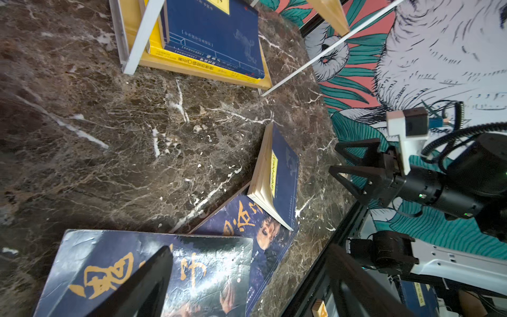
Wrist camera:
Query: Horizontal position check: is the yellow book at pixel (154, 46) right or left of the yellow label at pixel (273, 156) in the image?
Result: Left.
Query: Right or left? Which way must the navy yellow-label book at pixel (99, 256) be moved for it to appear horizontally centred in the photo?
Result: Right.
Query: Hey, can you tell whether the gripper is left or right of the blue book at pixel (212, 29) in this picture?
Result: Right.
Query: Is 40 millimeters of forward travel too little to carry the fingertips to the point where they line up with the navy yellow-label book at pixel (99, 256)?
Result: Yes.
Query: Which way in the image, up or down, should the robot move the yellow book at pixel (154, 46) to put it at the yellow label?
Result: Down.
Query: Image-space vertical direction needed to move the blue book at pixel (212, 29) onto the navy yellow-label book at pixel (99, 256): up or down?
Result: Down.
